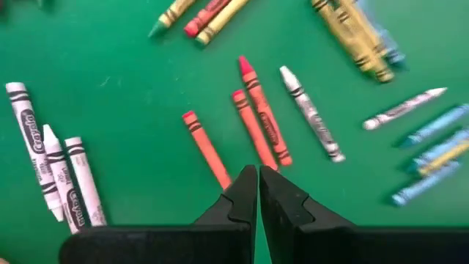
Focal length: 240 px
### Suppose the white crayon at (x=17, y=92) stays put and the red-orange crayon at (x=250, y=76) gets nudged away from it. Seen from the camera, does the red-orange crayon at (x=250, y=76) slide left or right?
right

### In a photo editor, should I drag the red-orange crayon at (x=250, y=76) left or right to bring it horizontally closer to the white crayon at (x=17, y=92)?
left

